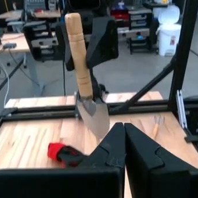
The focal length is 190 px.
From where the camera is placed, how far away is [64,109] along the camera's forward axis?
33.10 inches

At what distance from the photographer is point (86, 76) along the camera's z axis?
221 mm

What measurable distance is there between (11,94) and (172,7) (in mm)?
3446

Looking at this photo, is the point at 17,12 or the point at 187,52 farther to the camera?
the point at 17,12

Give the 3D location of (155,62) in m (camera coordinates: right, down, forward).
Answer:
(1.122, -0.727, 3.697)

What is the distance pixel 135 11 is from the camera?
0.839 ft

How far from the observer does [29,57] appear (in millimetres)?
2447

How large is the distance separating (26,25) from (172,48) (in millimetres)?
4179

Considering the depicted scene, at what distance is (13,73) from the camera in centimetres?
327.9

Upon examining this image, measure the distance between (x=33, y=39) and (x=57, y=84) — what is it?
2690mm

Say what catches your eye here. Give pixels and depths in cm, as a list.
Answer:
- trowel [85, 93]: 23.1 cm

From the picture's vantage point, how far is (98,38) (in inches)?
8.99

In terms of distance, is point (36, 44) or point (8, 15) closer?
point (36, 44)

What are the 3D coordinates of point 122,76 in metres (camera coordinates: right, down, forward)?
(0.405, -0.383, 3.179)

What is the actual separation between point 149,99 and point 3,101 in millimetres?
2275

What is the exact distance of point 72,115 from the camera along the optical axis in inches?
31.79

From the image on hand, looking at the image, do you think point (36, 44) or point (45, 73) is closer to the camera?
point (36, 44)

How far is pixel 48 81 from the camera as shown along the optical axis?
9.958 feet
